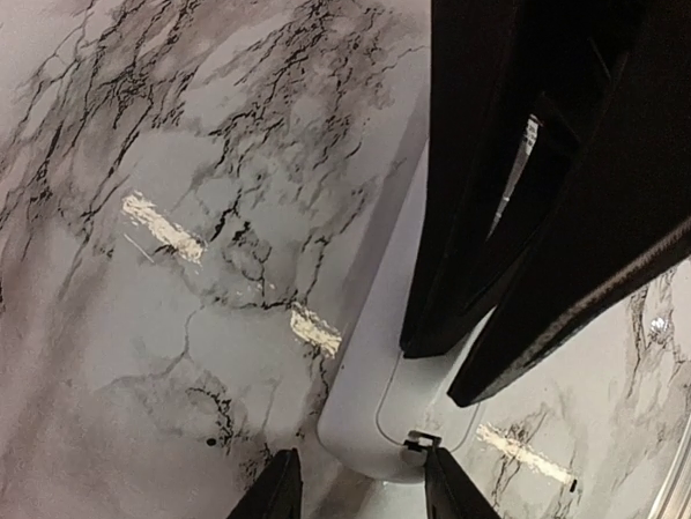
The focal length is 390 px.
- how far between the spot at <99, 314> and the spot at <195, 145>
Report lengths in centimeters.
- 5.9 centimeters.
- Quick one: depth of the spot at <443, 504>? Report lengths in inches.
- 2.8 inches.
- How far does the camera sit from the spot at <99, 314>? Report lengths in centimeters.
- 9.8 centimeters.
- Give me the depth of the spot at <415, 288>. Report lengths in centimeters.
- 7.6 centimeters.
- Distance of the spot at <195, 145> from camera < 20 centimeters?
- Yes.
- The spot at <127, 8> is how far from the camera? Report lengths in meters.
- 0.114 meters.
